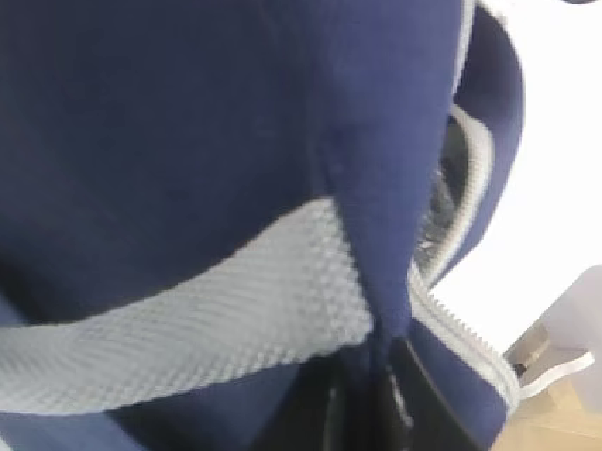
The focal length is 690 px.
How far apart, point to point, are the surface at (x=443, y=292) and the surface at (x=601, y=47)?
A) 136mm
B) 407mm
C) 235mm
C

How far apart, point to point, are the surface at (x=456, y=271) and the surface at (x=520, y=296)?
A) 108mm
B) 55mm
B

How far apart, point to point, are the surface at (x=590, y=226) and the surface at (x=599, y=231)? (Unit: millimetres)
10mm

